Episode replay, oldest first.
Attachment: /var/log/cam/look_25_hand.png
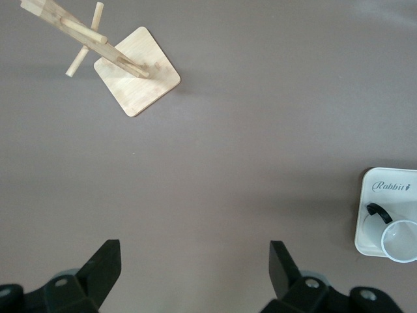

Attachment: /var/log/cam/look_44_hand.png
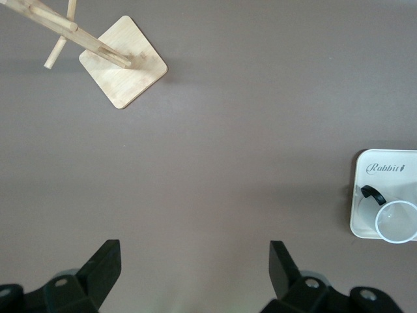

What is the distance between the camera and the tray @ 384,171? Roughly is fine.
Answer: 60cm
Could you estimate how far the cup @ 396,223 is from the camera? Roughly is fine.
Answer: 59cm
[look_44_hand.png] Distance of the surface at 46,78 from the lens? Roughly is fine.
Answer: 63cm
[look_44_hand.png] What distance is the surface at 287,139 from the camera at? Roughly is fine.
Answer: 61cm
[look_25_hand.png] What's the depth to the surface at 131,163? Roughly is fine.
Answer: 64cm
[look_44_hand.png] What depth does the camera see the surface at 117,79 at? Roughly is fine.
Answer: 61cm
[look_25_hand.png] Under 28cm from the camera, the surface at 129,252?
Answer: no
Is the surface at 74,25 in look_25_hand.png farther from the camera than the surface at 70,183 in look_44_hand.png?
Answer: no
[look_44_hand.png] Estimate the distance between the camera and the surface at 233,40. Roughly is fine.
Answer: 59cm
